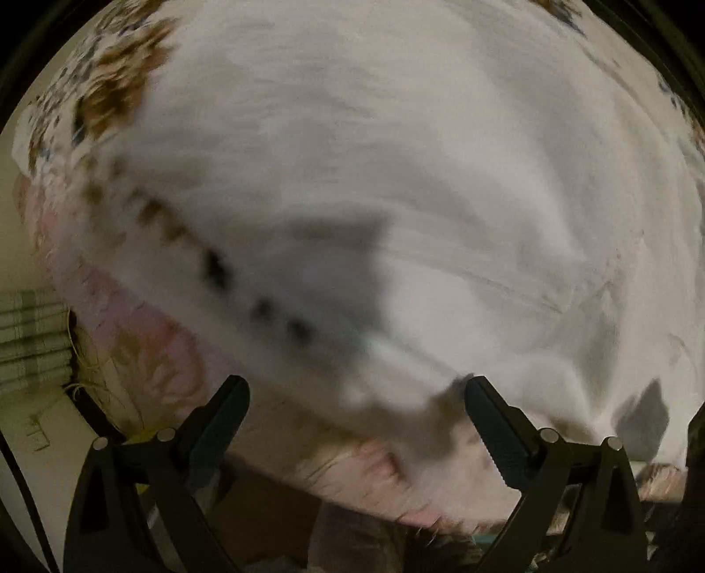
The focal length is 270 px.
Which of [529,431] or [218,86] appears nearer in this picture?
[529,431]

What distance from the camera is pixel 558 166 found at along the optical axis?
0.294 ft

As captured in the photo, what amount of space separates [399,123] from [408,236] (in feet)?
0.162

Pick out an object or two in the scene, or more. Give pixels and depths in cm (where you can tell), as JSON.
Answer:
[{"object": "white pants", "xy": [397, 176], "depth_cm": 9.8}, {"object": "beige floor", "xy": [39, 459]}, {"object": "striped cloth", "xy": [30, 335]}, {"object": "floral bedspread", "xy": [114, 88]}]

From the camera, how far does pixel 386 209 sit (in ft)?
0.329

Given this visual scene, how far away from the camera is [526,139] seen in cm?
9.0

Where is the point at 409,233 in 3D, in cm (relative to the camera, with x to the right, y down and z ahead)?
(2.1, -2.5, 10.1)

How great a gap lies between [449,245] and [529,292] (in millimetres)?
42

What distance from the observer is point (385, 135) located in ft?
0.317

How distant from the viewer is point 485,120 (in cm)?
9.1

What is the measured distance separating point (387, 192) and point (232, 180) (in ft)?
0.219

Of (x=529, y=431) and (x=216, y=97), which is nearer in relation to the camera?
(x=529, y=431)

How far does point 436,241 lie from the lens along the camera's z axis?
10.1 cm

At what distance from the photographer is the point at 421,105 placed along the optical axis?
0.304 ft

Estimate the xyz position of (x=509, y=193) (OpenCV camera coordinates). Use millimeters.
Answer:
(65, -44, 94)

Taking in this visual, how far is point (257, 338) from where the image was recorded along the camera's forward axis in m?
0.115

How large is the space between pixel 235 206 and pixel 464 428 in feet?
0.474
